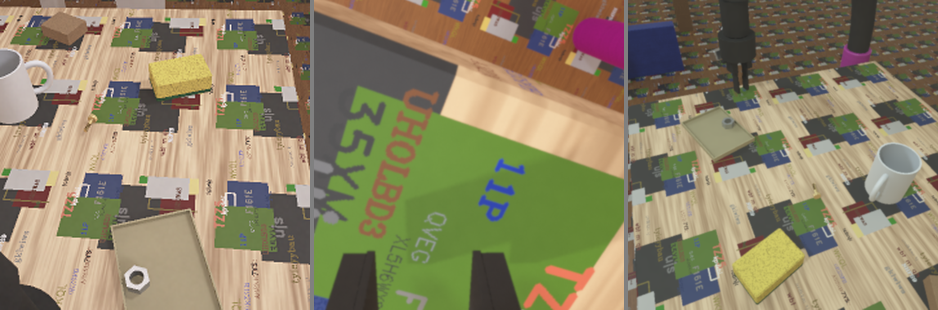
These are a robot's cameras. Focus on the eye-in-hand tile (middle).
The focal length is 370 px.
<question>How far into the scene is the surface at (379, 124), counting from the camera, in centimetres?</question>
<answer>8.3</answer>
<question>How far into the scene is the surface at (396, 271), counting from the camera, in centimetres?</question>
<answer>10.0</answer>
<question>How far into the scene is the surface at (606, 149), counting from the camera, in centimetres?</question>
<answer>9.1</answer>
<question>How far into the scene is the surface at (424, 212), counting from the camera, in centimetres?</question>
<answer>9.3</answer>
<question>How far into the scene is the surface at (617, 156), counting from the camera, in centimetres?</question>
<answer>9.2</answer>
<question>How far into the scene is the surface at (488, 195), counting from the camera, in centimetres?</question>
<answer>9.3</answer>
